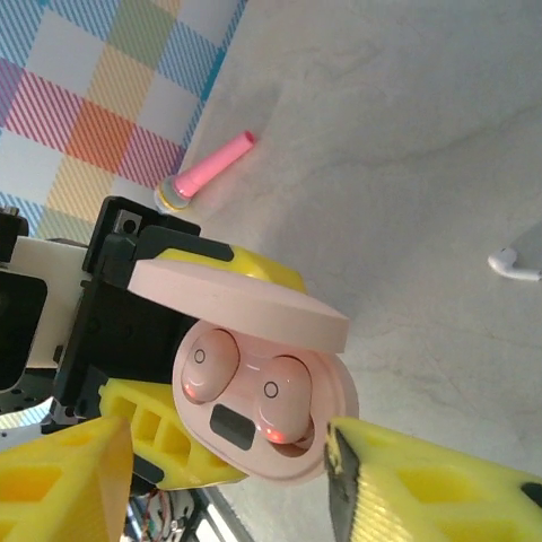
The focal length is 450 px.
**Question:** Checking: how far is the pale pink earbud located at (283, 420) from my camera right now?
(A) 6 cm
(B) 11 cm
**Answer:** B

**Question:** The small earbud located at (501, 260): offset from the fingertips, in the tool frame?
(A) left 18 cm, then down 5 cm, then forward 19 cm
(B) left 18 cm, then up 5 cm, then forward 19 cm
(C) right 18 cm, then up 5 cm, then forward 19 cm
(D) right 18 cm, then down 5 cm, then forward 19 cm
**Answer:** D

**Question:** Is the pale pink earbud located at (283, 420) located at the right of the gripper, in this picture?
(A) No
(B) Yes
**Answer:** B

